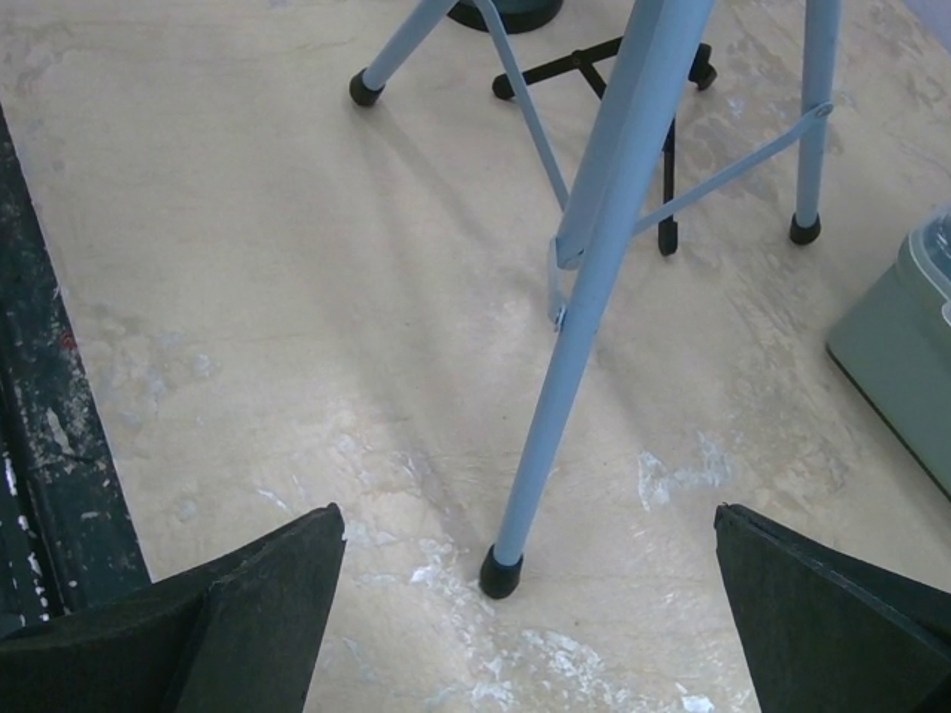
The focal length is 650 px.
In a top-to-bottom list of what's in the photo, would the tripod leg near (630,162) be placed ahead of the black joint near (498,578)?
Yes.
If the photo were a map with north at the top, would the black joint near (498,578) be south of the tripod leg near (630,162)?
Yes.
